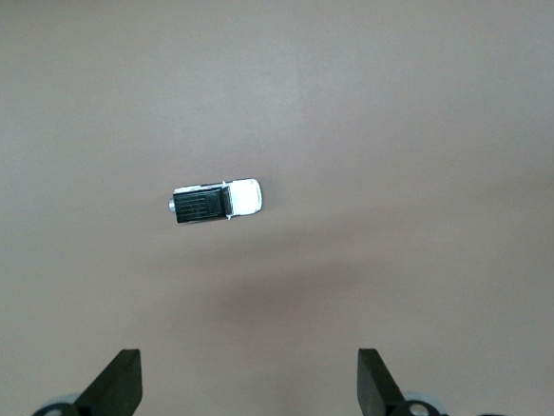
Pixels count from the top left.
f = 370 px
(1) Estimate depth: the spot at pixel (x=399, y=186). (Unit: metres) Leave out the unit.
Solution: 0.564
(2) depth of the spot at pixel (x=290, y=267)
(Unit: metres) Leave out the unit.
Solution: 0.578
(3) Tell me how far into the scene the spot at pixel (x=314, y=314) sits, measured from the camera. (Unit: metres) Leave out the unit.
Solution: 0.590
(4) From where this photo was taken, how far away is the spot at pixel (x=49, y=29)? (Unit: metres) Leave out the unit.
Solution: 0.524
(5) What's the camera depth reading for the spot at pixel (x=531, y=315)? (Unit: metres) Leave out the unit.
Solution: 0.596
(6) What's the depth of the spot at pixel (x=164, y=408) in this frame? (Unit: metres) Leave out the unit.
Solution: 0.608
